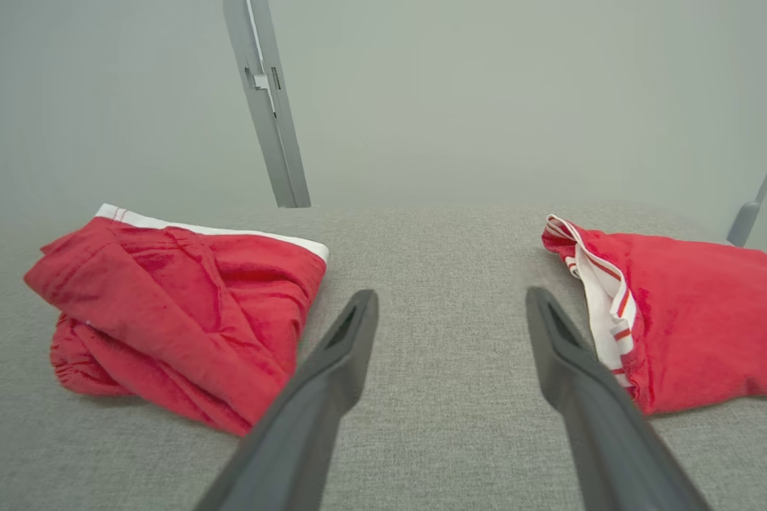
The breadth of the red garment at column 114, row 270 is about 149 mm.
